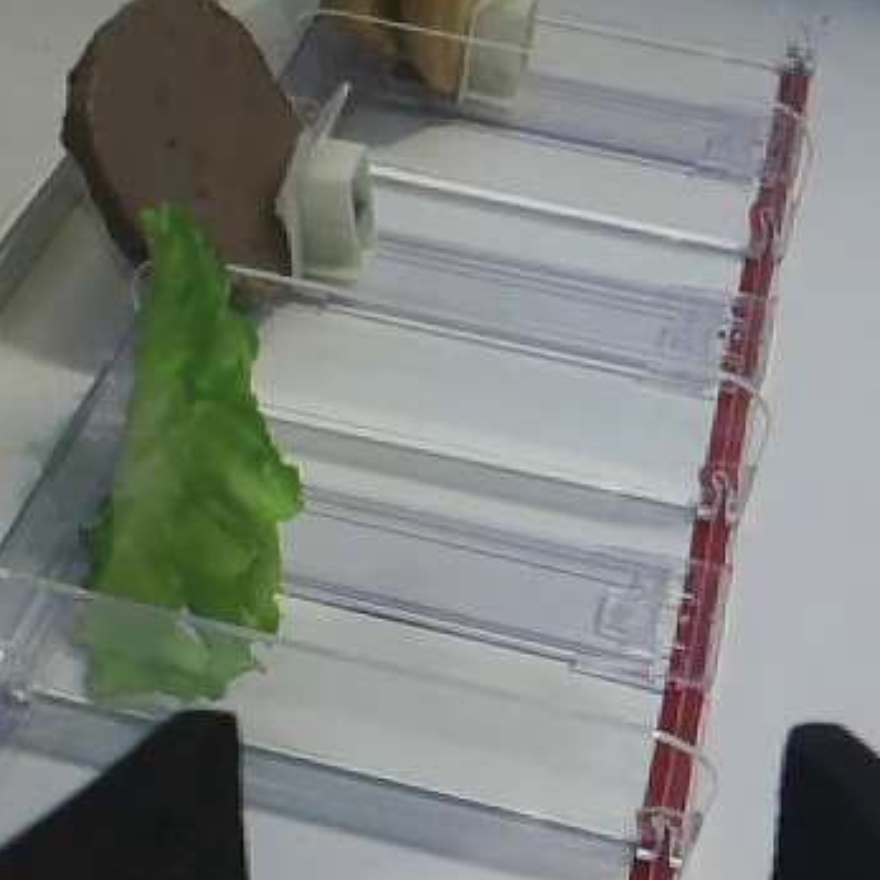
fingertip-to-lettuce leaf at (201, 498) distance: 166 mm
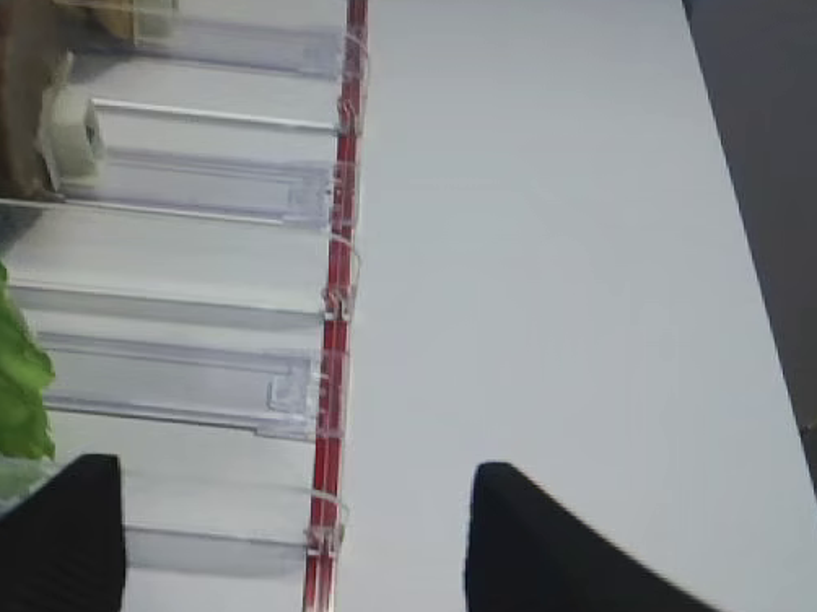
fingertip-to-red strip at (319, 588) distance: 187 mm
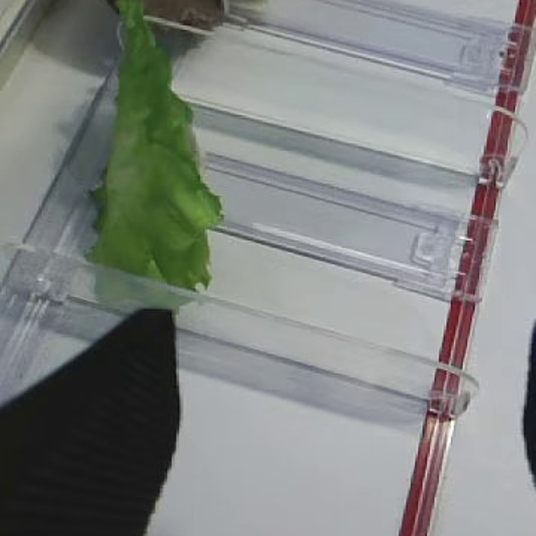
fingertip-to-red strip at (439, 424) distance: 178 mm
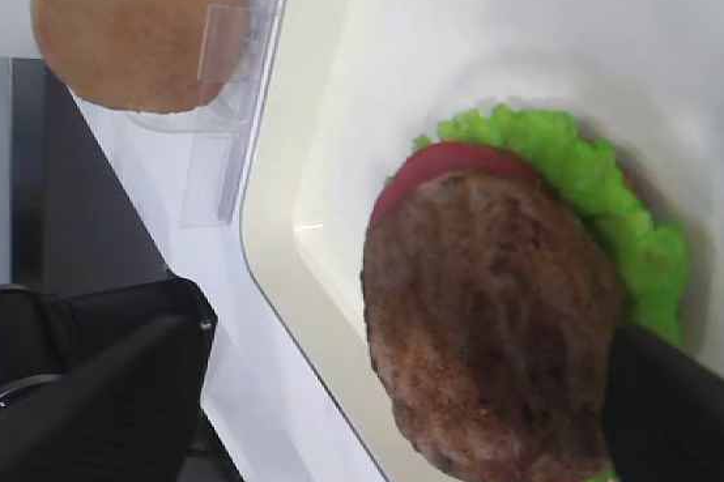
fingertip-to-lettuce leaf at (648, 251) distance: 70 mm
